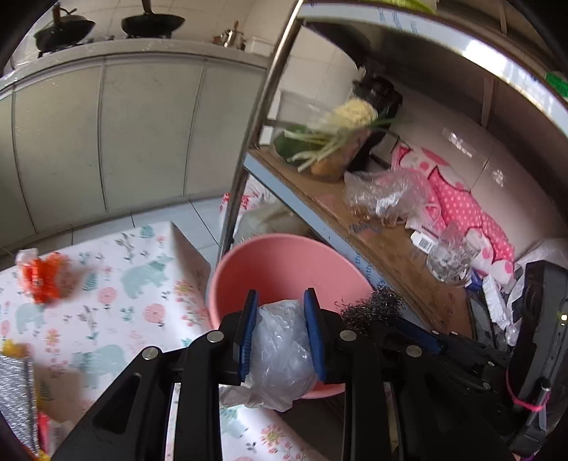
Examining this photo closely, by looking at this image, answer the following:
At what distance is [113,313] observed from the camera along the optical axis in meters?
0.16

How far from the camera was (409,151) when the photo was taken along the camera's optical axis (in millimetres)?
500

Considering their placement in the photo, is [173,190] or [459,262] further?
[173,190]

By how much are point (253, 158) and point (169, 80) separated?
1.752 feet

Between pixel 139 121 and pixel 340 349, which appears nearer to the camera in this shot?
pixel 340 349

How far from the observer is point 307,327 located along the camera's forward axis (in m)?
0.10

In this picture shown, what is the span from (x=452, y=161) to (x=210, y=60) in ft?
2.94

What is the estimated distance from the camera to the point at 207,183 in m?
1.04

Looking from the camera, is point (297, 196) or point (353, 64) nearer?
point (297, 196)

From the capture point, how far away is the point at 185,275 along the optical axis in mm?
223

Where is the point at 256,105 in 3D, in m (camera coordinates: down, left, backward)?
(-0.308, 0.058, -0.424)

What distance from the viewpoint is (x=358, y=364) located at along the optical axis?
0.201 ft

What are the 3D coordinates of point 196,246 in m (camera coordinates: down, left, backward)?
(0.023, 0.369, -0.894)

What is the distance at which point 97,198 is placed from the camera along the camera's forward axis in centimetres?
66.4

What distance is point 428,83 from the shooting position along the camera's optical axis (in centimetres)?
41.0

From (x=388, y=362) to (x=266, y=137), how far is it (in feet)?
1.79

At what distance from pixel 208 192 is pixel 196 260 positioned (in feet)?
2.80
